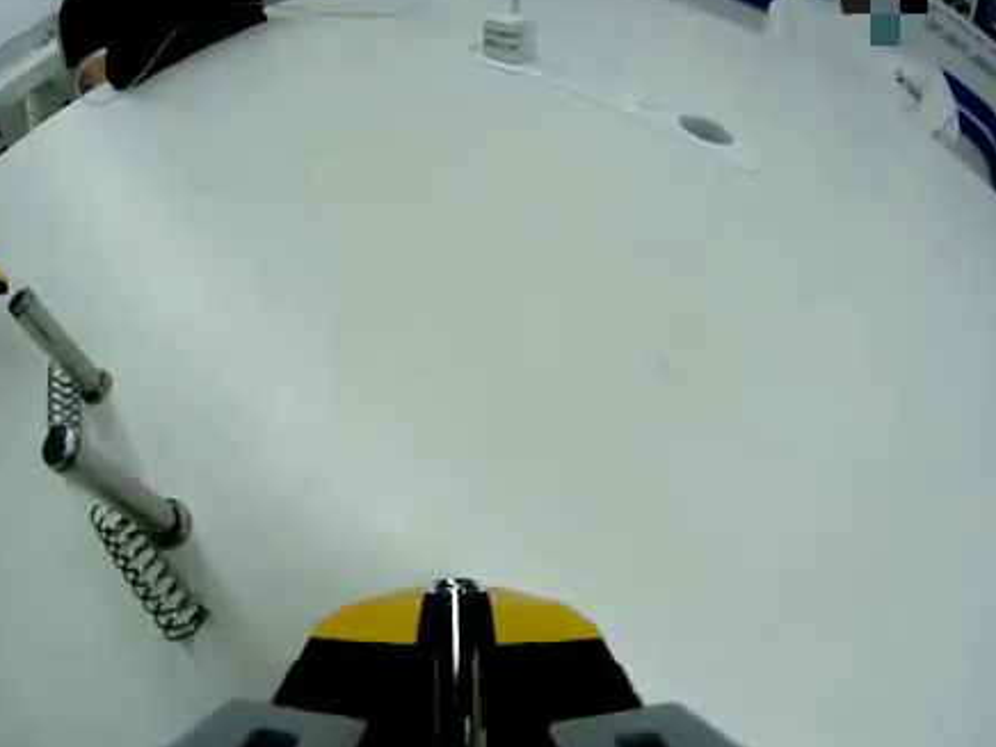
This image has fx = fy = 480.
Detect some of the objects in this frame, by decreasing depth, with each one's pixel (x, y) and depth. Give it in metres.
- white power adapter: [510, 37], 0.305 m
- metal spring: [65, 407], 0.146 m
- metal spring: [149, 574], 0.118 m
- metal rod: [67, 451], 0.083 m

